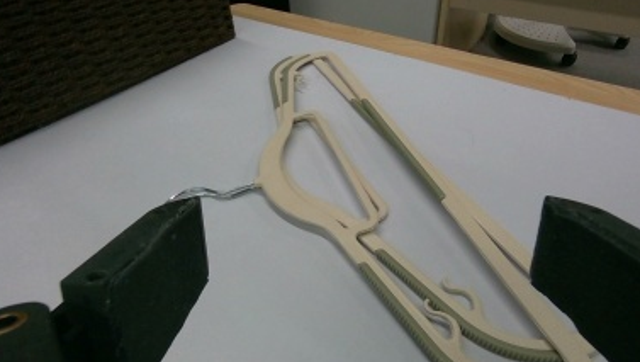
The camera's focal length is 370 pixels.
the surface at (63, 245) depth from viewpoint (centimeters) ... 27
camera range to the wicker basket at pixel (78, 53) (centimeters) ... 39
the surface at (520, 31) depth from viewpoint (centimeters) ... 163
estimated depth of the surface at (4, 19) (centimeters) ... 34
